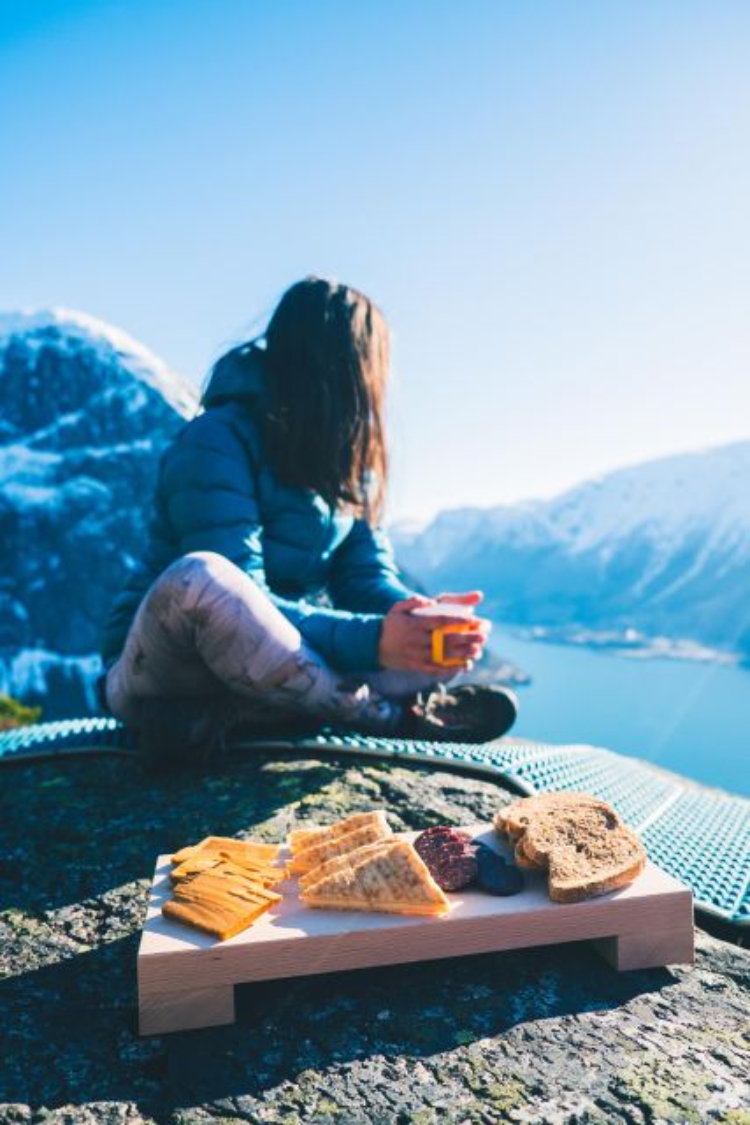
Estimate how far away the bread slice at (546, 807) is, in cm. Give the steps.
Opposite edges: (494, 826), (617, 813)
Actual size ≈ 10.7 cm
Apparent size = sqrt((617 - 494)^2 + (826 - 813)^2) = 124 px
Focal length ≈ 890 px
Depth = focal length * actual size / apparent size = 890 * 10.7 / 124 = 76.8 cm
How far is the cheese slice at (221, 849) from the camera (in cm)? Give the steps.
Opposite edges: (171, 857), (280, 854)
Actual size ≈ 8.7 cm
Apparent size = sqrt((280 - 171)^2 + (857 - 854)^2) = 109 px
Depth = focal length * actual size / apparent size = 890 * 8.7 / 109 = 71.0 cm
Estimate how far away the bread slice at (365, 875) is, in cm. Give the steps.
Opposite edges: (299, 896), (447, 897)
Actual size ≈ 10.3 cm
Apparent size = sqrt((447 - 299)^2 + (897 - 896)^2) = 148 px
Depth = focal length * actual size / apparent size = 890 * 10.3 / 148 = 61.9 cm
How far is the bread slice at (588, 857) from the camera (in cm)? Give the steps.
Opposite edges: (548, 811), (607, 894)
Actual size ≈ 7.8 cm
Apparent size = sqrt((607 - 548)^2 + (894 - 811)^2) = 102 px
Depth = focal length * actual size / apparent size = 890 * 7.8 / 102 = 68.1 cm
